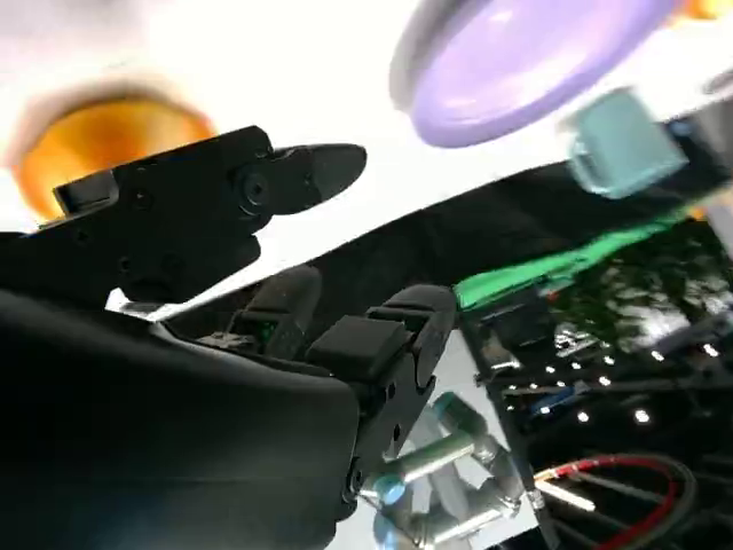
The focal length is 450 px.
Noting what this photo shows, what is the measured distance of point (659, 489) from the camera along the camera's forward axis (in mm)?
4096

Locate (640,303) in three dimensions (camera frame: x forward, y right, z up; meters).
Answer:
(4.202, 2.585, -0.224)

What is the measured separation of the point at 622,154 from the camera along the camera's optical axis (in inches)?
18.20

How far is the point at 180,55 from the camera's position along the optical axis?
202 millimetres

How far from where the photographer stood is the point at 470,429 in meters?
1.497

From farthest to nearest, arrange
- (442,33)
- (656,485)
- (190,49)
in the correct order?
(656,485), (442,33), (190,49)

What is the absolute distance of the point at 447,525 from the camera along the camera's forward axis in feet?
5.115

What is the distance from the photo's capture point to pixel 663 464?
424.8cm

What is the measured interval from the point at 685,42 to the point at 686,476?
470.2cm

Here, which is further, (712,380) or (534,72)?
(712,380)

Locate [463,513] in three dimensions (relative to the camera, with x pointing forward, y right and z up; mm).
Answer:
(1560, 338, -822)

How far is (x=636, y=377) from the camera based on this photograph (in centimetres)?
485.6

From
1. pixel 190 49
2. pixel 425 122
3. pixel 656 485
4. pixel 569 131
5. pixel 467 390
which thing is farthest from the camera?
pixel 656 485

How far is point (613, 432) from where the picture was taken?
4.812 metres

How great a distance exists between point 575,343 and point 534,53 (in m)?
4.895

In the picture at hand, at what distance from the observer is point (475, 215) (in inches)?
37.97

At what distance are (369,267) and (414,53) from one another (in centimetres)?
64.8

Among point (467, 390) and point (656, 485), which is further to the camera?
point (656, 485)

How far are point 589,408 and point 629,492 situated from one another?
0.972m

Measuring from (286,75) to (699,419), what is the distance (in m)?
5.637

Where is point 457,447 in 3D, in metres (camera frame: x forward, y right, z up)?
(1.381, 0.280, -0.519)

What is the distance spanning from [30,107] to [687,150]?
1.173 m

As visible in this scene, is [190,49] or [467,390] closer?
[190,49]
